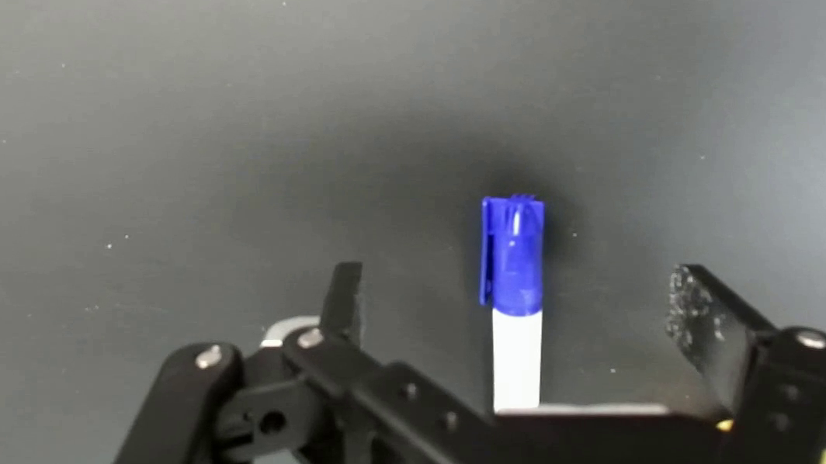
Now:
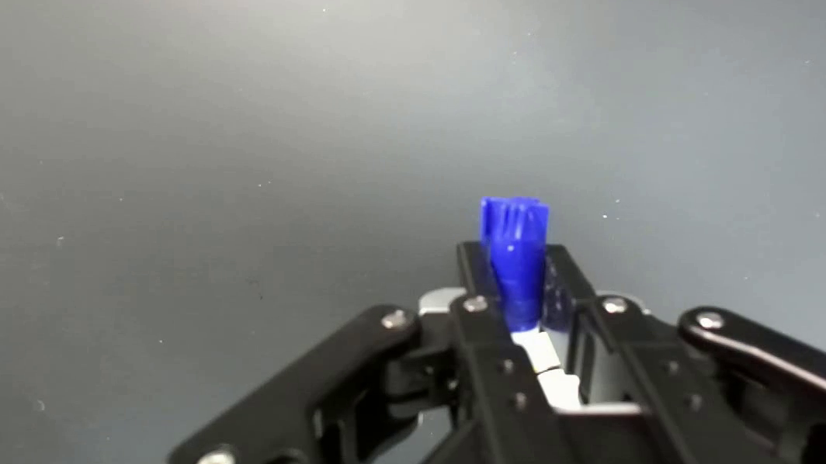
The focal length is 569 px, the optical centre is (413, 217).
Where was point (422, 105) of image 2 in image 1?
[416, 12]
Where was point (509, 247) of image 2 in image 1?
moved
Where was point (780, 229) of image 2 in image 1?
out of view
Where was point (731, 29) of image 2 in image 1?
out of view
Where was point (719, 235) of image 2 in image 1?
out of view
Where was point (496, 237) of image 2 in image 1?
moved
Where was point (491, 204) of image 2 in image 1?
moved
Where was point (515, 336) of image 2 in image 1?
moved
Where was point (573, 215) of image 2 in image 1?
[778, 192]
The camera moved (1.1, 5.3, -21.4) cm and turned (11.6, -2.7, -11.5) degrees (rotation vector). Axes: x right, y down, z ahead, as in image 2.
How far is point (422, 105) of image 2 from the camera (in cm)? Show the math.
In image 1: (416, 12)
Lens distortion: small
Corrected for the turn = (416, 12) rotated by (-11.6, 2.7, 11.5) degrees = (470, 141)
Parallax in x = 470 - 422 = 48 px
Pixels from centre = 470 - 413 = 57 px
Depth = (focal length × move right - pixels from centre × move ahead) / parallax = (569 × 1.1 - 57 × (-21.4)) / 48 = (625.9 - (-1219.8)) / 48 = 1845.7 / 48 = 38.5 cm
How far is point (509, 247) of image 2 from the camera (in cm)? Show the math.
In image 1: it moved, so can't triangulate
Depth by eye ≈ 16.4 cm
